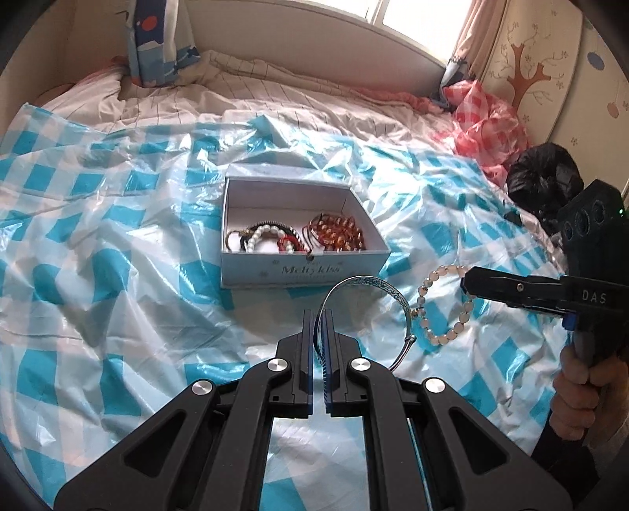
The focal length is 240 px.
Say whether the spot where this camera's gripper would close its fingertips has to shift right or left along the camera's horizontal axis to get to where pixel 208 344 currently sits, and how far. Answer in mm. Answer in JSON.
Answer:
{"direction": "left", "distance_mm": 88}

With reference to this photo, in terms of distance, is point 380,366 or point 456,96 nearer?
point 380,366

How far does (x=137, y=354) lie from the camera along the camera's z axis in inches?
5.65

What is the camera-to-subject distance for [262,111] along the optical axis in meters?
0.514

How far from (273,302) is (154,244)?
0.145 metres

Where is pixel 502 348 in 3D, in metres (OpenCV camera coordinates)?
(0.255, 0.124, 0.234)

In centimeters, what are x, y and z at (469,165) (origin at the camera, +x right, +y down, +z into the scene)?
(57.4, -32.9, 70.6)

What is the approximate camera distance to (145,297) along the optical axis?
175 mm

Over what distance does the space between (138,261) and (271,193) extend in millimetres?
194

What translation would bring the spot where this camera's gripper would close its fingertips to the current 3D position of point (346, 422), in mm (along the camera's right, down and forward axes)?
(27, 100, 31)

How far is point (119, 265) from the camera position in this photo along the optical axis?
0.579ft

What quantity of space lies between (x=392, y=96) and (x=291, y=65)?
0.521 metres

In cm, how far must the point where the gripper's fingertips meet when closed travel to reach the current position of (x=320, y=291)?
12.6

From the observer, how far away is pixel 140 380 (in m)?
0.133

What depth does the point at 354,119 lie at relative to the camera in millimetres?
674

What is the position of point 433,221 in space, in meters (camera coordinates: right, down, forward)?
(0.192, -0.054, 0.349)

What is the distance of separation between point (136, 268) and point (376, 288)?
0.259 metres

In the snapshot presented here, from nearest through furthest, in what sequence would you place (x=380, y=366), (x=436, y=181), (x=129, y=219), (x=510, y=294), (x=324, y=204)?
(x=380, y=366), (x=510, y=294), (x=129, y=219), (x=324, y=204), (x=436, y=181)

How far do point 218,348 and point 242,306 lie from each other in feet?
0.166

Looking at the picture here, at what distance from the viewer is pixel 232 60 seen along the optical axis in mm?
672

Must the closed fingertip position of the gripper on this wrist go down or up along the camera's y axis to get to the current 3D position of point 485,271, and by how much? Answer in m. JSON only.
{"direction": "up", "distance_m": 0.024}

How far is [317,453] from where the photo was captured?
0.136 metres

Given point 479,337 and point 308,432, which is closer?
point 308,432

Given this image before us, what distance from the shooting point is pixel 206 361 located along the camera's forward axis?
174 mm

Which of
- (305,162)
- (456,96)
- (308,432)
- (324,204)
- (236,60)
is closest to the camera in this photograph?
(308,432)

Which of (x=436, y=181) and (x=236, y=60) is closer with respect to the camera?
(x=436, y=181)

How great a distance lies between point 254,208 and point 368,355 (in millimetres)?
238
